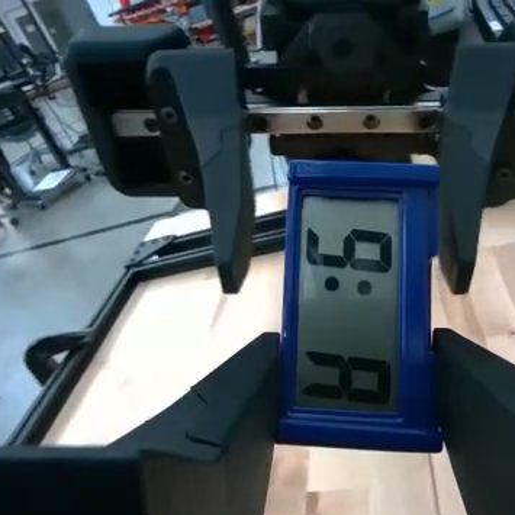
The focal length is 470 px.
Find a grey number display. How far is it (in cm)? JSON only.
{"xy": [359, 319], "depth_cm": 9.7}
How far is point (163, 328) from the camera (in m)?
0.53
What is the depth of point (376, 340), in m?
0.10
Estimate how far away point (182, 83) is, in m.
0.14
